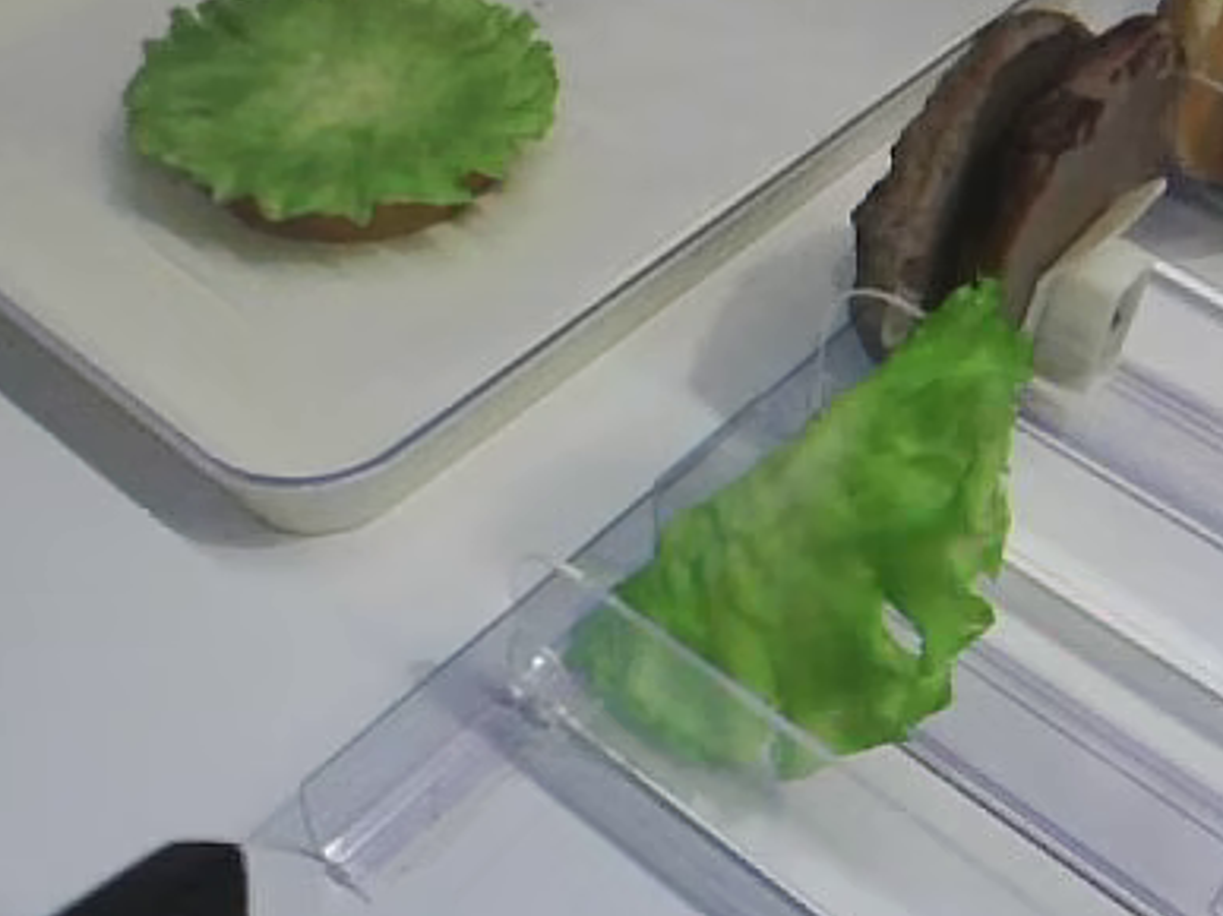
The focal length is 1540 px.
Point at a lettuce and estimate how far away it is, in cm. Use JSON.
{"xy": [323, 93], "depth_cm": 42.5}
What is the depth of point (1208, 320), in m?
0.427
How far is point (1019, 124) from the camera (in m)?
0.335
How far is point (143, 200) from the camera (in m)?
0.420
